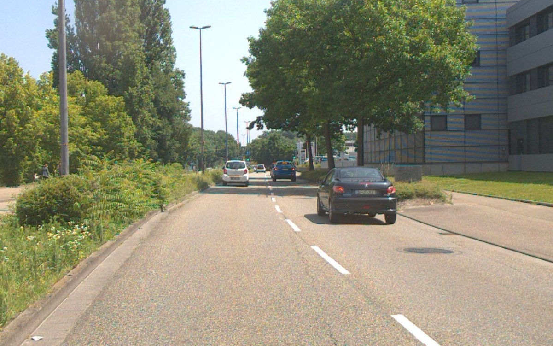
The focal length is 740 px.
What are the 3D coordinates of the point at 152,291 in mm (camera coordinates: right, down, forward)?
(-1496, 1360, 8913)

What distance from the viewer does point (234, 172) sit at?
148 feet

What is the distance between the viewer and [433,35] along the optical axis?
37.3m

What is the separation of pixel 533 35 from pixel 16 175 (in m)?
36.7

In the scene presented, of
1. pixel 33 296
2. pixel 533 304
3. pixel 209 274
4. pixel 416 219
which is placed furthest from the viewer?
pixel 416 219

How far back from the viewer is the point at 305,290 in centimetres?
917

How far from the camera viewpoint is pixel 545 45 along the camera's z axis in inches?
1867

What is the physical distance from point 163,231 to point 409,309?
30.7ft

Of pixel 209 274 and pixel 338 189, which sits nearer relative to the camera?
pixel 209 274

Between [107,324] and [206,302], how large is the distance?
147 centimetres

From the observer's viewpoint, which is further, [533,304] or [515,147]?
[515,147]

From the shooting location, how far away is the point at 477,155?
55481 millimetres

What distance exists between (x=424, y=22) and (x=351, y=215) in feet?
68.3

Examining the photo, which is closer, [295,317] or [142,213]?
[295,317]

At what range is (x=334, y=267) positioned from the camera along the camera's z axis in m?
10.9

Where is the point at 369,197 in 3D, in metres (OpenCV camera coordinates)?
(2.17, 0.54, 17.54)

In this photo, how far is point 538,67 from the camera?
48534 millimetres

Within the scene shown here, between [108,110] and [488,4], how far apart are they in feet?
127

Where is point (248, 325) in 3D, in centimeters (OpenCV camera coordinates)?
(-27, 138, 708)

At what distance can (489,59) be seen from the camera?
182 ft

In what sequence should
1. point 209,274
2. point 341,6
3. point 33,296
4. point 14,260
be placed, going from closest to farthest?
point 33,296, point 14,260, point 209,274, point 341,6

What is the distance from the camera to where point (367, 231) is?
16649 mm

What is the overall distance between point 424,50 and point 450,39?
312 centimetres
